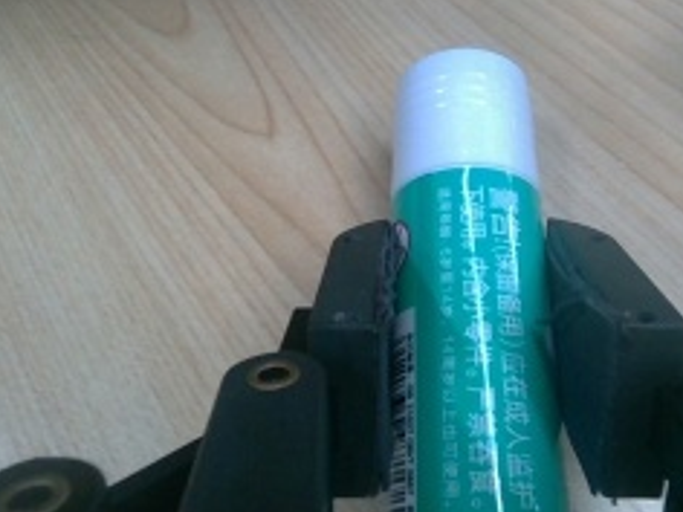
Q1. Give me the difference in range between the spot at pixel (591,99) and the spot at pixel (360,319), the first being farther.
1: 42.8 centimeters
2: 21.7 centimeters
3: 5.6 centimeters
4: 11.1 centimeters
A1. 3

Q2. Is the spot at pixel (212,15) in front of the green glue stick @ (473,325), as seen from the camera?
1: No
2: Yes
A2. 1

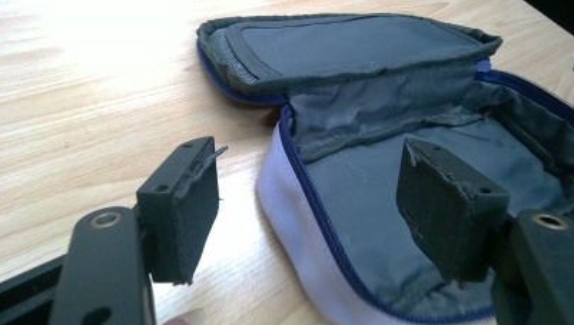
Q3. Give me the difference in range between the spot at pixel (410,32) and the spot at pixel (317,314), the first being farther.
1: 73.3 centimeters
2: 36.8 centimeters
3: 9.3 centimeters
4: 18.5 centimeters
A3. 3

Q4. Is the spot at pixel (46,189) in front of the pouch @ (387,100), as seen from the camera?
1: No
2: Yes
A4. 2

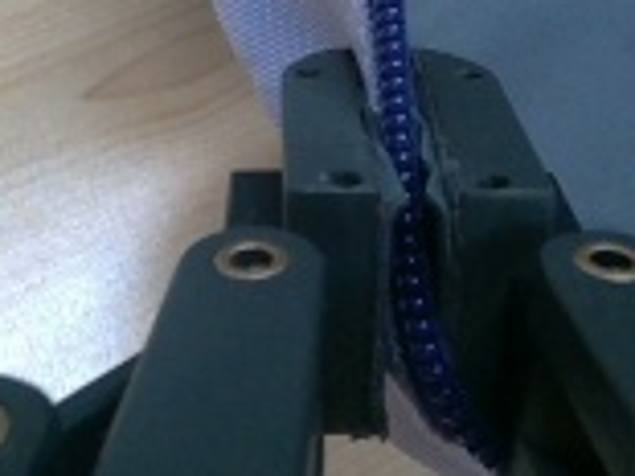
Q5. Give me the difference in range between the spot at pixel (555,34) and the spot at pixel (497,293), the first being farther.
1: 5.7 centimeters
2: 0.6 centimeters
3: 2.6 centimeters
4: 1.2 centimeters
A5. 1

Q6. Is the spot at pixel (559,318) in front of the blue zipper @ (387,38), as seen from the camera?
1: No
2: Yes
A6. 2

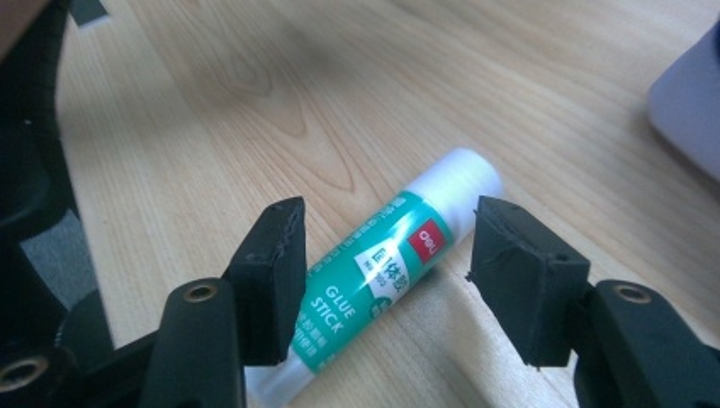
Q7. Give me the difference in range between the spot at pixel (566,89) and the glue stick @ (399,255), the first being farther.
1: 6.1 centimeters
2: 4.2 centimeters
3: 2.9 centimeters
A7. 1

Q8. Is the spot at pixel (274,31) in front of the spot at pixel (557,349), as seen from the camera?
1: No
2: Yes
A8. 1

